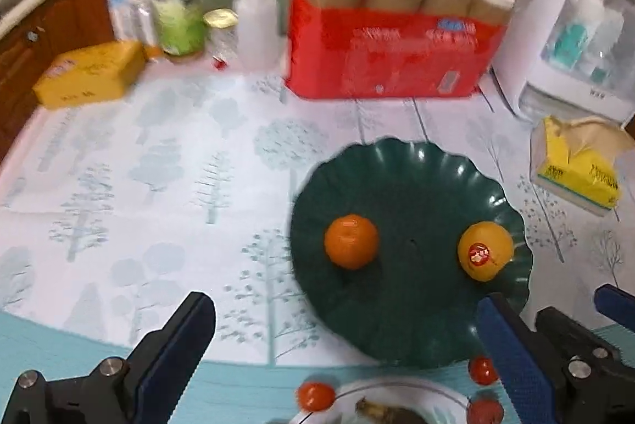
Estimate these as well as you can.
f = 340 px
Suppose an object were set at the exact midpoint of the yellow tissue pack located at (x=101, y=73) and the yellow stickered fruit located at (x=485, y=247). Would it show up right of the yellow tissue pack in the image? yes
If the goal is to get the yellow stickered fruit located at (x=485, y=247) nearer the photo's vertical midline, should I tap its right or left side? right
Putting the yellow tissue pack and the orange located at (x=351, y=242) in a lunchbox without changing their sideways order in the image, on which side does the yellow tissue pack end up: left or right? left
